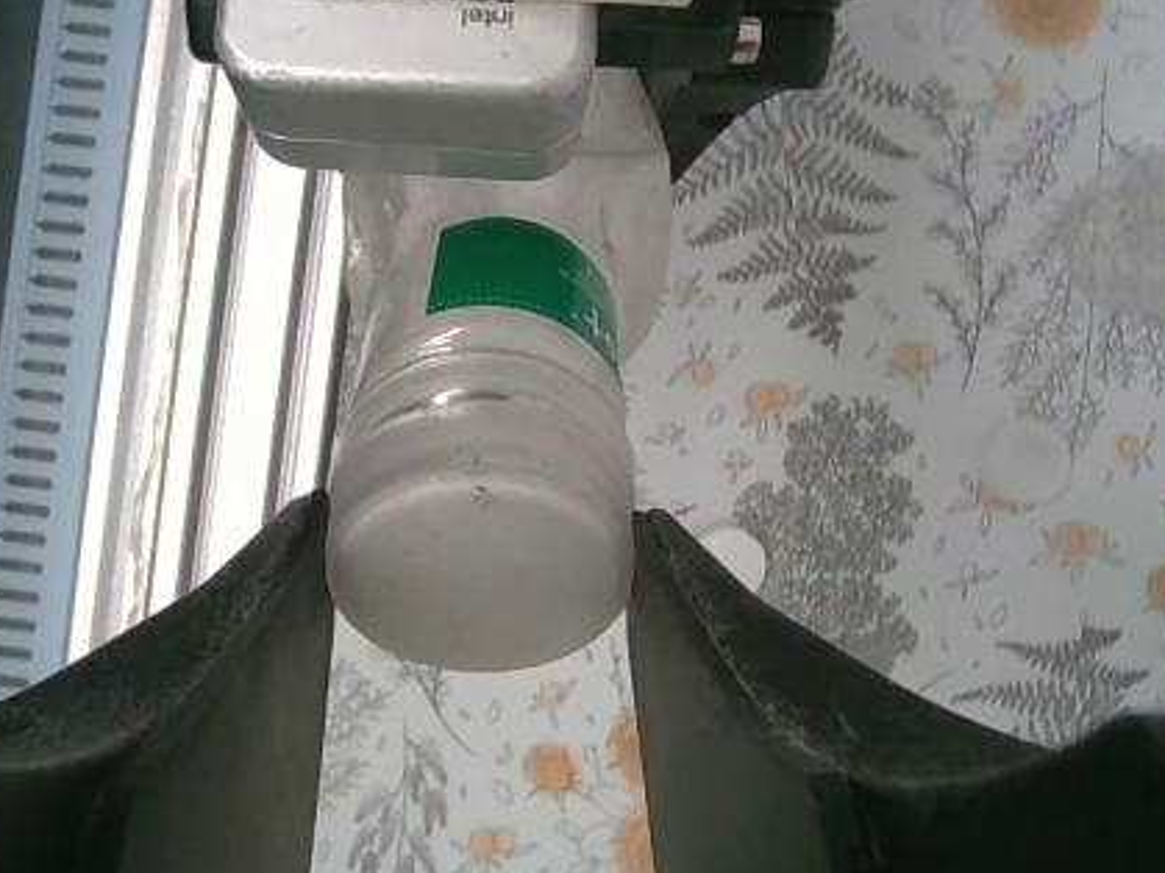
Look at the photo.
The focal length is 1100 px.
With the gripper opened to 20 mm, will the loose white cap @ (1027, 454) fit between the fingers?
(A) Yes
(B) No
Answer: B
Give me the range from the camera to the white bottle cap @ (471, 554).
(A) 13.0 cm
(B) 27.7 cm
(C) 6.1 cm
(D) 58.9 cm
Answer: A
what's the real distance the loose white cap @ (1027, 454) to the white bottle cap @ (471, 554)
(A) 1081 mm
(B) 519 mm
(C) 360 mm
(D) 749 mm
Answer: C
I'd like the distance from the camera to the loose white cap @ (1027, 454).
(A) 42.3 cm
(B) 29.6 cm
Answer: A
